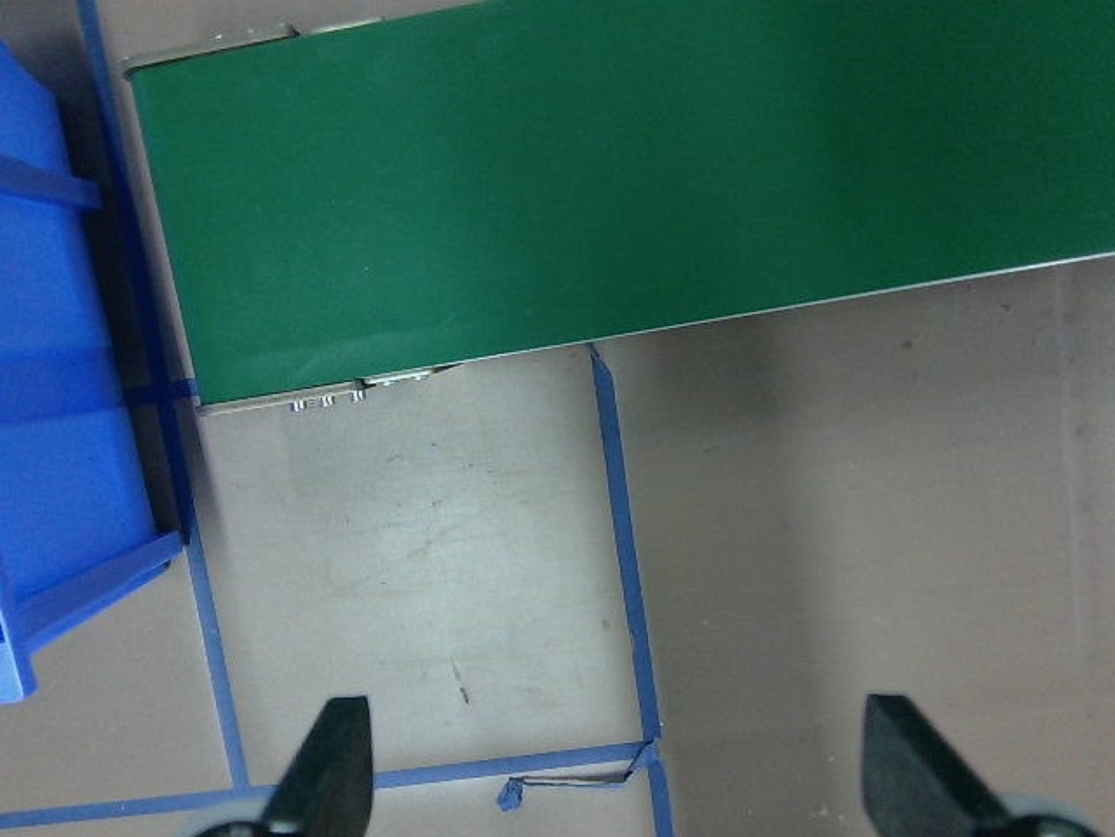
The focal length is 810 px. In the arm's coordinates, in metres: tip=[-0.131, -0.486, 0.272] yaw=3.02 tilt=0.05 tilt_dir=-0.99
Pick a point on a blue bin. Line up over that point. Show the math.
Blue bin: at (82, 544)
Spot straight below the gripper: (607, 489)
Gap right in the image ~ -0.250 m
Gap up in the image ~ -0.011 m
Image right, in the arm's axes = (cos(yaw), sin(yaw)) = (cos(3.02), sin(3.02)) = (-0.993, 0.121)
Image up, in the arm's axes = (-sin(yaw), cos(yaw)) = (-0.121, -0.993)
Move = gap right * image right + gap up * image up = -0.250 * (-0.993, 0.121) + (-0.011) * (-0.121, -0.993) = (0.250, -0.019) m
Target = tip + move = (-0.131, -0.486) + (0.250, -0.019) = (0.119, -0.505) m
Distance to move = sqrt(0.250**2 + (-0.019)**2) = 0.251 m
Lined up to begin with (within 0.02 m)? 0.251 >= 0.02, so no
